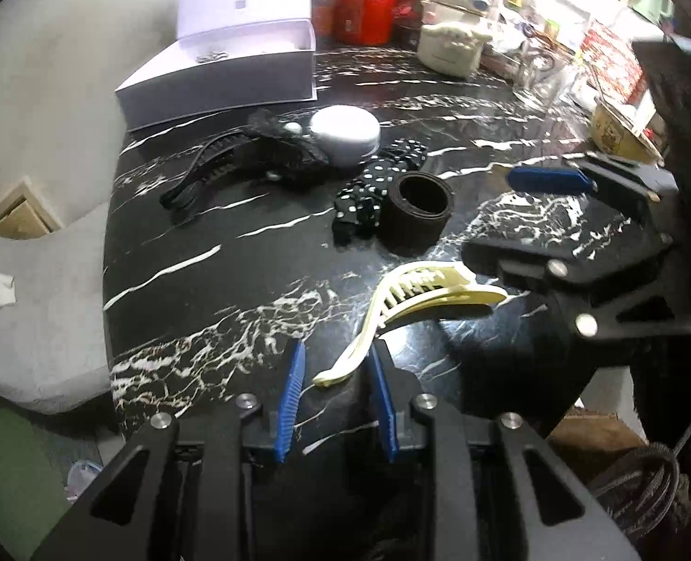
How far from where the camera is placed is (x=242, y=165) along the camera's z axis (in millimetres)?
174

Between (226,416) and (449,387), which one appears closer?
(226,416)

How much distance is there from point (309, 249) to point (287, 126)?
3.28 inches

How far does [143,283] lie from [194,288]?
38 millimetres

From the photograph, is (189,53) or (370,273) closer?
(370,273)

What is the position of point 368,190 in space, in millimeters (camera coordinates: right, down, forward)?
(13, -51, 155)

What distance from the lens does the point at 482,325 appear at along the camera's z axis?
0.480 feet

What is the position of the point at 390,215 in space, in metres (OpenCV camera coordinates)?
(0.025, -0.036, 0.156)

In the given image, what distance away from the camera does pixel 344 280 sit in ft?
0.507

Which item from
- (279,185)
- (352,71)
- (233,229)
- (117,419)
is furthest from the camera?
(352,71)

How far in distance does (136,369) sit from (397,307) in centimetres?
14.4

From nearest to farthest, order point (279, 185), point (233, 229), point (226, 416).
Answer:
point (226, 416)
point (233, 229)
point (279, 185)

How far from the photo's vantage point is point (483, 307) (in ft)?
0.497

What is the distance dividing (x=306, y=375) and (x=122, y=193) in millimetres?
213

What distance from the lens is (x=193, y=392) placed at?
0.118 m

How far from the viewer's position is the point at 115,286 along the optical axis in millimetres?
141

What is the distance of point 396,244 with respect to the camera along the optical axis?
0.169 metres

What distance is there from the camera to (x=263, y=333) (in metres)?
0.137

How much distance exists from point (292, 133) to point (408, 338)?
14.1 cm

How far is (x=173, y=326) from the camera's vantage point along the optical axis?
0.438 ft

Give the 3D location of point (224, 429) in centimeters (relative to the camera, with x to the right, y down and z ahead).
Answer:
(-3.1, 4.0, 6.3)

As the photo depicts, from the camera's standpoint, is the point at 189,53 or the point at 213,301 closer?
the point at 213,301

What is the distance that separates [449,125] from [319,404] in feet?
0.906
